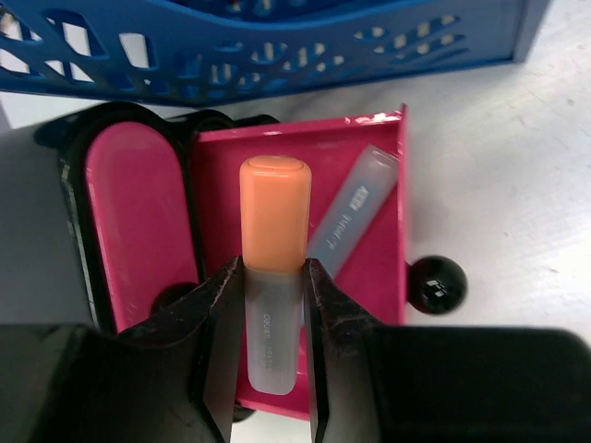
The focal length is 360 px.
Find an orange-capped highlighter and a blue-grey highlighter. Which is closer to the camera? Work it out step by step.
Orange-capped highlighter: pixel (273, 212), depth: about 12.2 cm
Blue-grey highlighter: pixel (355, 212), depth: about 19.5 cm
Comparison: 12.2 < 19.5
Closer: orange-capped highlighter
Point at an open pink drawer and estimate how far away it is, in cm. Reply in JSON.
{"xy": [360, 268], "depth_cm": 22.2}
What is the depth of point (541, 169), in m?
0.21
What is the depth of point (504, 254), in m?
0.23
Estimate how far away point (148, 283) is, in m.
0.17
